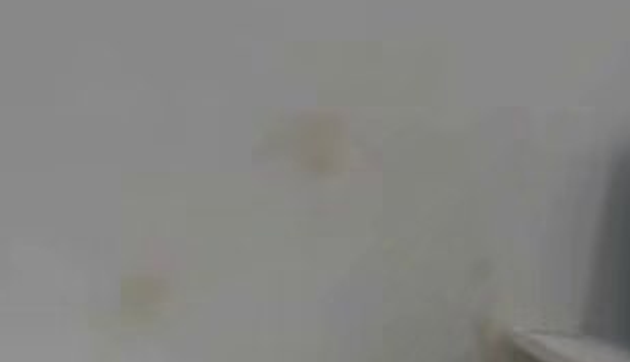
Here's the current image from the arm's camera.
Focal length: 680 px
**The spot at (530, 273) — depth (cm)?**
76.5 centimetres

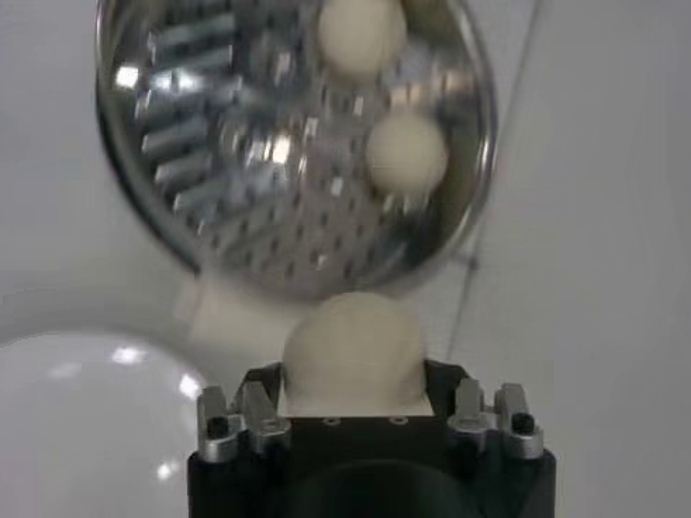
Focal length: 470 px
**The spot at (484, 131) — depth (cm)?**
40.2 centimetres

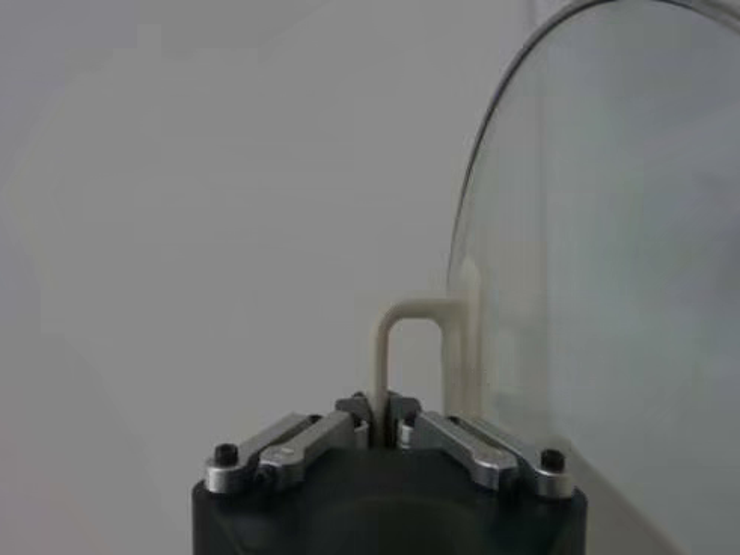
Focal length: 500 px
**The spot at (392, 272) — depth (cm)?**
59.2 centimetres

